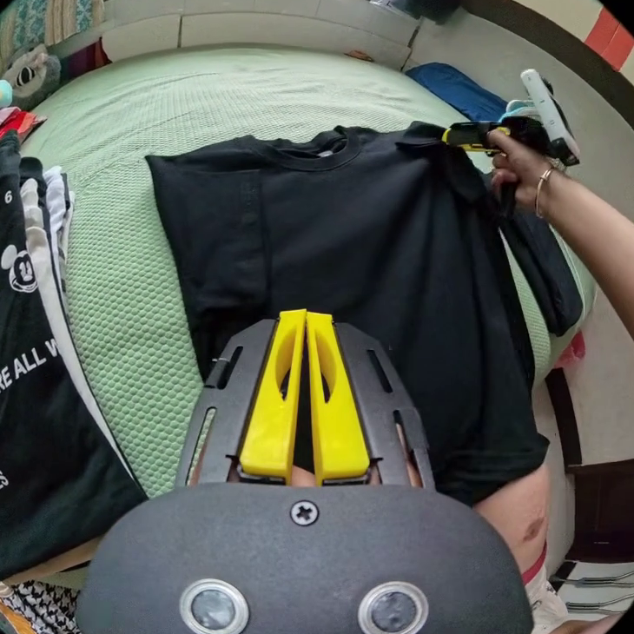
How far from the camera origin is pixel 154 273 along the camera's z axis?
7.66 inches

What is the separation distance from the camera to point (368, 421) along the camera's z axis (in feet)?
0.236

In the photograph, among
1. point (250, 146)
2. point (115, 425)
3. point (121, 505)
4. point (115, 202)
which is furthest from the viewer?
point (250, 146)

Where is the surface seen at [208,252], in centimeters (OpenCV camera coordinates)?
(-10.0, -6.1, 20.9)

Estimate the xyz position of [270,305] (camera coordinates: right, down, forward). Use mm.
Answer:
(-41, -11, 211)

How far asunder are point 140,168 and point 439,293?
0.414 m

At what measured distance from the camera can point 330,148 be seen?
318mm

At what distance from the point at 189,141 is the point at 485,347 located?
0.492 meters

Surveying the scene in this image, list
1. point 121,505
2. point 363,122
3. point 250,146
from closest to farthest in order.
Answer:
point 121,505 < point 250,146 < point 363,122

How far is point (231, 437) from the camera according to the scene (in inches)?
2.50

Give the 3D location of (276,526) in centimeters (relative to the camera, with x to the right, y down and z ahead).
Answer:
(-0.8, 4.6, 4.0)

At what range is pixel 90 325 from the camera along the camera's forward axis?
161 millimetres

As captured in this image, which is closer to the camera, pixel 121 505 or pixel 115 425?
pixel 121 505

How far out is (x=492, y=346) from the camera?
10.07 inches

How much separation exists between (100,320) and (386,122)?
632 mm

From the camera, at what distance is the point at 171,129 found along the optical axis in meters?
0.277

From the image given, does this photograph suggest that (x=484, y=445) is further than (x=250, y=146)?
No

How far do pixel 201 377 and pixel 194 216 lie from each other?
0.159 metres

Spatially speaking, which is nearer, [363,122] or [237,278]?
[237,278]

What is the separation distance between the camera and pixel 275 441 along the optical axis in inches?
2.54

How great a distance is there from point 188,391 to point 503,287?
0.414 meters

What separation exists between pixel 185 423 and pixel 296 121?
1.559 ft

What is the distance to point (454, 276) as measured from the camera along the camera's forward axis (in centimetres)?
27.9
